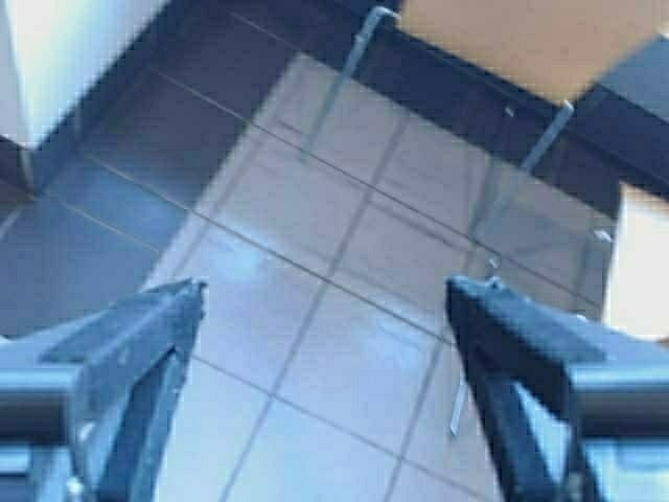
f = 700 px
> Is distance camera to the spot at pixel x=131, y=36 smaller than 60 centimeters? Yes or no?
No.
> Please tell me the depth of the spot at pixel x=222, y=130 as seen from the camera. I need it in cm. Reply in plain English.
The depth is 159 centimeters.
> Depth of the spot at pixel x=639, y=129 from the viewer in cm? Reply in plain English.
177 centimeters from the camera.
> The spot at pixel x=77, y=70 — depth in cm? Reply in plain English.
124 centimeters, roughly.
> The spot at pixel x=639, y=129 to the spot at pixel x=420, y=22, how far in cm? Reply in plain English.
About 86 centimeters apart.
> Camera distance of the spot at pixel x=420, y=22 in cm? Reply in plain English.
118 centimeters.
